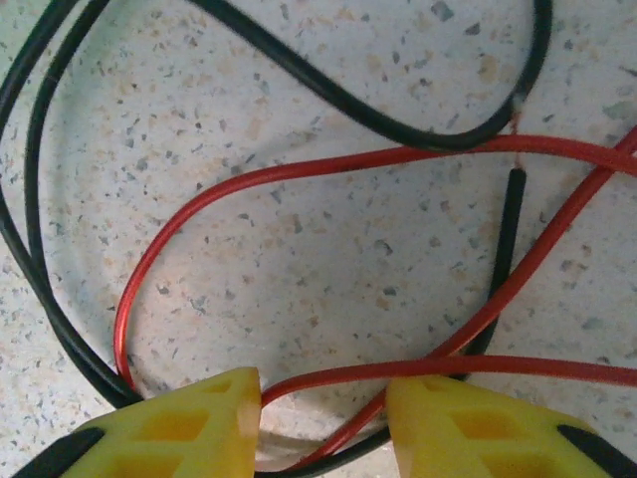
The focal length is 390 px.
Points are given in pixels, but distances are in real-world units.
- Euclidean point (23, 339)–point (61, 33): 9.6 cm
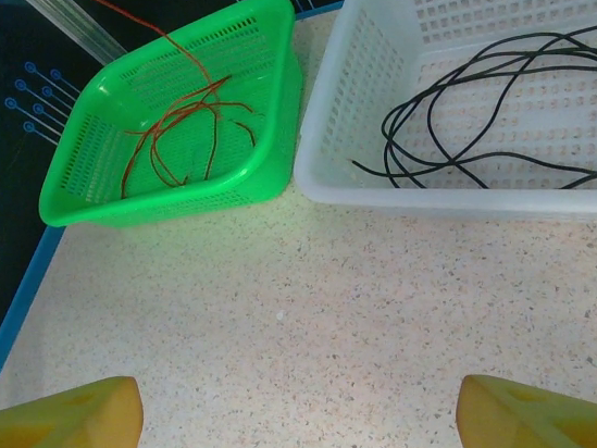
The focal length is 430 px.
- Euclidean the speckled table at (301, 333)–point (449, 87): 28.1 cm
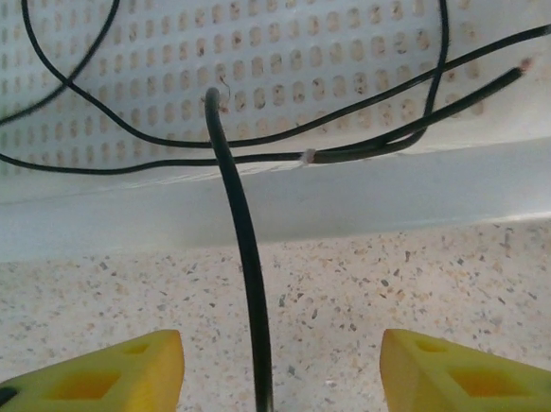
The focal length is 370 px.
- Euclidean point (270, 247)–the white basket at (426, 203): 11.8 cm
